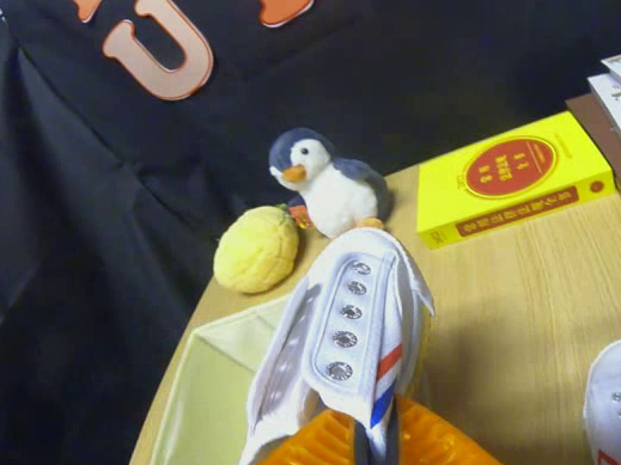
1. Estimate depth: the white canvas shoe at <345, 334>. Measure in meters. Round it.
0.14 m
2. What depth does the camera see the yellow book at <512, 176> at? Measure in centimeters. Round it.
45 cm
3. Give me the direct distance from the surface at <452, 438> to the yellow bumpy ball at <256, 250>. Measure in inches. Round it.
23 in
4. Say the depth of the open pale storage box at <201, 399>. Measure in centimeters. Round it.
35 cm
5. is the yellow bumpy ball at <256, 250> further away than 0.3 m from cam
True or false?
true
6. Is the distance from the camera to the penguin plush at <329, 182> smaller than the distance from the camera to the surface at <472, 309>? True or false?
false
